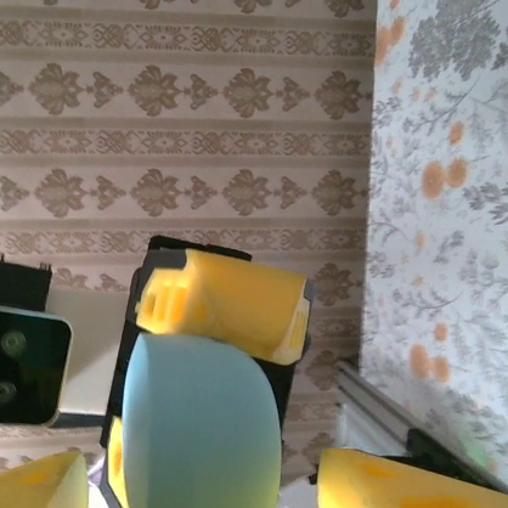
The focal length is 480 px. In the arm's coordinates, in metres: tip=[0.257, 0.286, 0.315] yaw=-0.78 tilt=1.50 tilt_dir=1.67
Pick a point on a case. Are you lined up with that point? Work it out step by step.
Case: pixel (195, 449)
Going straight down, the gripper lands at: (212, 471)
Error right in the image: about 0.006 m (measured parallel to the ground, though from here the point appears left of the landing spot)
Error up in the image: about 0.006 m
Image right, in the arm's axes = (cos(yaw), sin(yaw)) = (cos(-0.78), sin(-0.78)) = (0.711, -0.703)
Image up, in the arm's axes = (-sin(yaw), cos(yaw)) = (0.703, 0.711)
Move = error right * image right + error up * image up = 0.006 * (0.711, -0.703) + 0.006 * (0.703, 0.711) = (0.008, 0.000) m
Goal = tip + move = (0.257, 0.286) + (0.008, 0.000) = (0.265, 0.286) m
Distance to move = sqrt(0.008^2 + 0.000^2) = 0.008 m
Lined up (within 0.02 m)? 0.008 < 0.02, so yes
